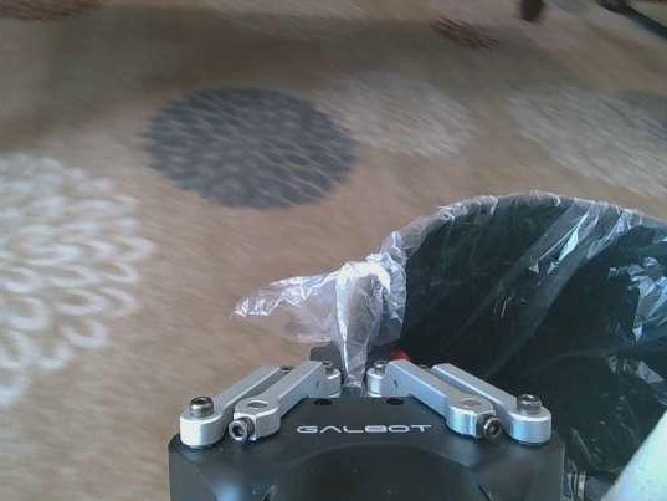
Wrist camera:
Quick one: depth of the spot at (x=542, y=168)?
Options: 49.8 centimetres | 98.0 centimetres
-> 98.0 centimetres
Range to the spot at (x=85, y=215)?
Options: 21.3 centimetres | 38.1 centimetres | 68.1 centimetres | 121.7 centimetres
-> 68.1 centimetres
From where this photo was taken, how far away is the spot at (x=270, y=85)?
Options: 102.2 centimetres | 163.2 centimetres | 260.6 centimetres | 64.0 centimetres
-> 102.2 centimetres
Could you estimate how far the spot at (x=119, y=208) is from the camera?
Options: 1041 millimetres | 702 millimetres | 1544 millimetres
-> 702 millimetres
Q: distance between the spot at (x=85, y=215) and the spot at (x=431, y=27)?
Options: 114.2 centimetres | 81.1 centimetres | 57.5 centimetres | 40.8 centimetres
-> 114.2 centimetres
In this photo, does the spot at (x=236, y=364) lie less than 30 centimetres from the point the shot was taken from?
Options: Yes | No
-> No
